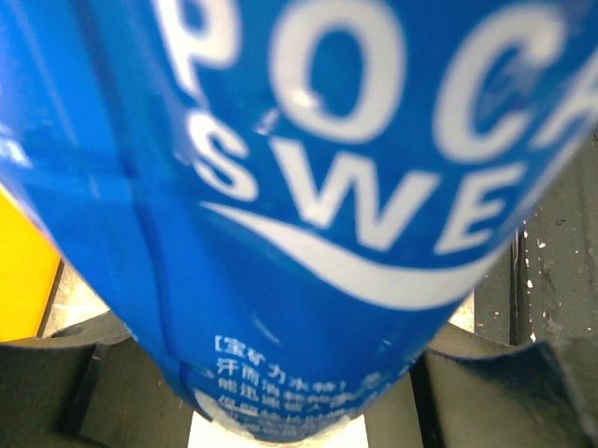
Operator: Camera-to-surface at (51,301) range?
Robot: 14.6 in
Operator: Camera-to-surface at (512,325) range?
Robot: 10.4 in
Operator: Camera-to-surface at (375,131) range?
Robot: 1.7 in
